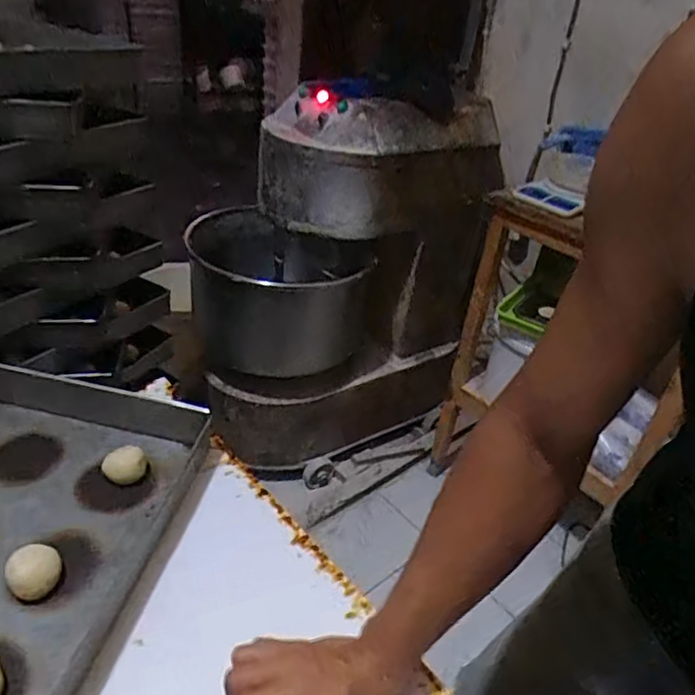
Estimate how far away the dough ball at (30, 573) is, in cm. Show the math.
Edge pixels: (33, 543), (33, 603)
Actual span ≈ 5.6 cm
Span in the image = 603 - 543 = 60 px
Focal length ≈ 580 px
Depth = focal length × actual span / span in the image = 580 × 5.6 / 60 = 54.1 cm
